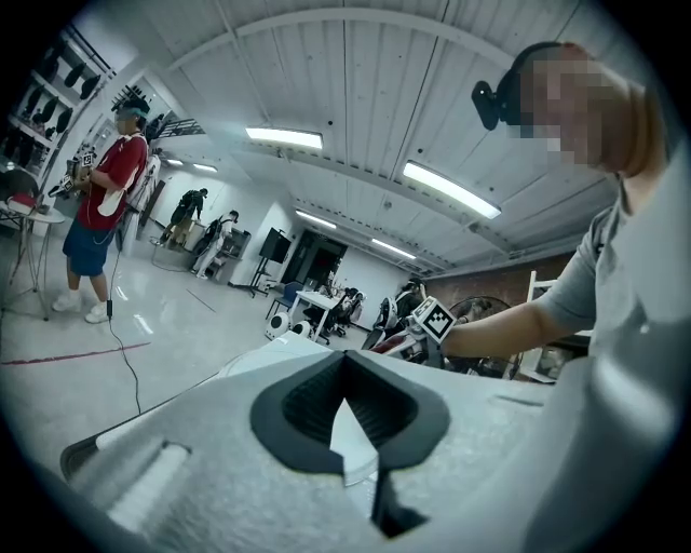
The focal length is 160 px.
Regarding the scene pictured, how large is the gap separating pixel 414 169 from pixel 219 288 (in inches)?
156.29

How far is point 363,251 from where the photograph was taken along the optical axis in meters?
4.505

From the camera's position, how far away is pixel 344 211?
403.5cm

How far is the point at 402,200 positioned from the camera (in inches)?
105.48

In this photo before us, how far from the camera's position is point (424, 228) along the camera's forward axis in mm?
3211

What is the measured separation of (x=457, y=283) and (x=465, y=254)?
2.547 feet

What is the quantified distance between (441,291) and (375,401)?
16.126 feet

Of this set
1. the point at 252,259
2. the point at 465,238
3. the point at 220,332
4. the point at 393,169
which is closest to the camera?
the point at 220,332

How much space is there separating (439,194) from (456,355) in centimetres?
256.8

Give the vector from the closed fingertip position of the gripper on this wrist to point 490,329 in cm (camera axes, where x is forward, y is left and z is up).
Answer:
(15.5, -29.8, -6.8)

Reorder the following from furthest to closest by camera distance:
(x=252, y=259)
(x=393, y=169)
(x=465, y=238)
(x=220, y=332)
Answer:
(x=252, y=259) → (x=465, y=238) → (x=393, y=169) → (x=220, y=332)

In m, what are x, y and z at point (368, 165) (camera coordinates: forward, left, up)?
(2.213, -0.355, 1.626)

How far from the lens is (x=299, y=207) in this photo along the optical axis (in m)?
4.384

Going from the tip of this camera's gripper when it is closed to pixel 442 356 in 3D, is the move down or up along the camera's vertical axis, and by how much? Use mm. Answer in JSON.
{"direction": "down", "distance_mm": 130}

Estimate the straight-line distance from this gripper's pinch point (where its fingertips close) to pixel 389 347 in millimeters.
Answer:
259

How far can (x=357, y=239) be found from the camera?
4.314 meters

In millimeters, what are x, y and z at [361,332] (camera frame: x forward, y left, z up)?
(4592, -462, -1758)

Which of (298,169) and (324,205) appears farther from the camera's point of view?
(324,205)

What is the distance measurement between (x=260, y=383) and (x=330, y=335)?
12.013 feet

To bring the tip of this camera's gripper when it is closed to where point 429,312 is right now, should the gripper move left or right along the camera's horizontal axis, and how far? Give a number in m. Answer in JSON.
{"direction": "right", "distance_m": 0.159}

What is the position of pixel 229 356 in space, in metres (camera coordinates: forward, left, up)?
(1.351, 1.188, -0.870)

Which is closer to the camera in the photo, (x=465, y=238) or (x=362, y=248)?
(x=465, y=238)

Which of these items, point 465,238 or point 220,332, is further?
point 465,238

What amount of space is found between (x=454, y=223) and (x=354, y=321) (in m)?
3.077

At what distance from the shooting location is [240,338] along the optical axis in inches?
69.88

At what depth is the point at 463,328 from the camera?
0.305m

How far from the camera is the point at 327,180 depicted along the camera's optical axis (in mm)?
3006
